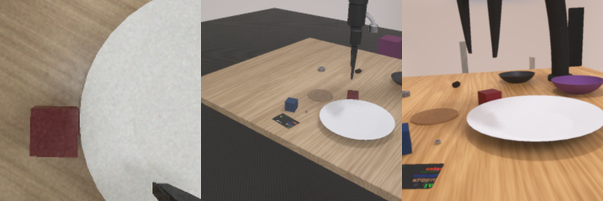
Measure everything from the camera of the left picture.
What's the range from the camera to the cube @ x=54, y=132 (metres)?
About 0.236 m from the camera.
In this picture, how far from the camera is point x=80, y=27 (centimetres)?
It's 27.6 cm away.
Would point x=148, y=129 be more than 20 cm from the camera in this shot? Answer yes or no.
Yes.
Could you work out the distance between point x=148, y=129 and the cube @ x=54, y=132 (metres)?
I'd say 0.099 m.
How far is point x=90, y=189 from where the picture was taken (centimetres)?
Around 28.4 cm.
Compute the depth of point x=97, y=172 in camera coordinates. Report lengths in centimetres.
Maybe 26.0 cm.
